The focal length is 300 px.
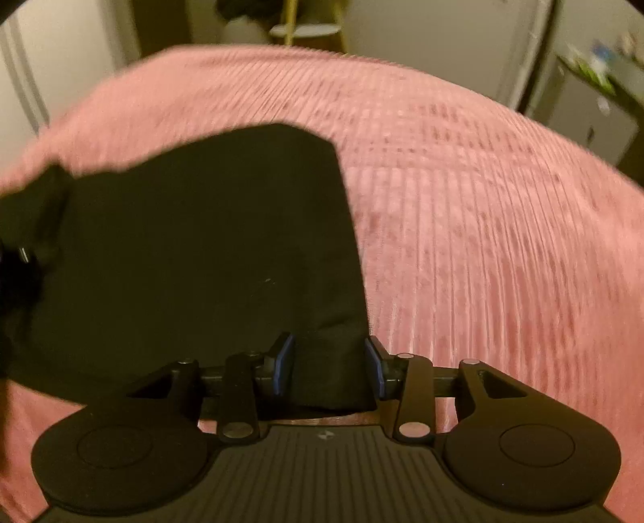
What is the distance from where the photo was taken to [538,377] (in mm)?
153

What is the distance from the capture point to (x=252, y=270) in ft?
0.541

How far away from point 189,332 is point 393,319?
0.121m

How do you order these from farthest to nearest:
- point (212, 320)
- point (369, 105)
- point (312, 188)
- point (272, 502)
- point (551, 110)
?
1. point (551, 110)
2. point (369, 105)
3. point (312, 188)
4. point (212, 320)
5. point (272, 502)

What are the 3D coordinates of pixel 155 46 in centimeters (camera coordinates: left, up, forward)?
(160.6, 215.9, 190.9)

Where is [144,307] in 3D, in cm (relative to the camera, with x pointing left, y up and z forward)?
(10.7, -2.0, 15.6)

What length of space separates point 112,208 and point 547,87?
1625 mm

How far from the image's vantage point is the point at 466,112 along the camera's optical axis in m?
0.329

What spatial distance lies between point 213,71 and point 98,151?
0.771ft

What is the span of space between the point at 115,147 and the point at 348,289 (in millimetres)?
360

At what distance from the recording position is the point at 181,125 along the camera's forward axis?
0.309 m

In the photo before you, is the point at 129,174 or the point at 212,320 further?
the point at 129,174

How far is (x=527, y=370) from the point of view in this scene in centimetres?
15.6

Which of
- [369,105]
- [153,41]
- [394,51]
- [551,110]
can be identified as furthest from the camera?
[153,41]

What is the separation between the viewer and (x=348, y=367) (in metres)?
0.134

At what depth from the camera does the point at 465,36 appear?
113.8 cm

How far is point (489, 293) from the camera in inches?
7.28

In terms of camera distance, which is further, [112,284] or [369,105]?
[369,105]

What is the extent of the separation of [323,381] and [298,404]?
1.6 centimetres

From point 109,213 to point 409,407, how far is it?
0.245m

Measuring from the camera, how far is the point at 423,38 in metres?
1.266

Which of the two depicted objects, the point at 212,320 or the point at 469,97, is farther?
the point at 469,97

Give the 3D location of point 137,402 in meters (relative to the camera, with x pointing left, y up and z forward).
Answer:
(0.046, -0.031, 0.058)
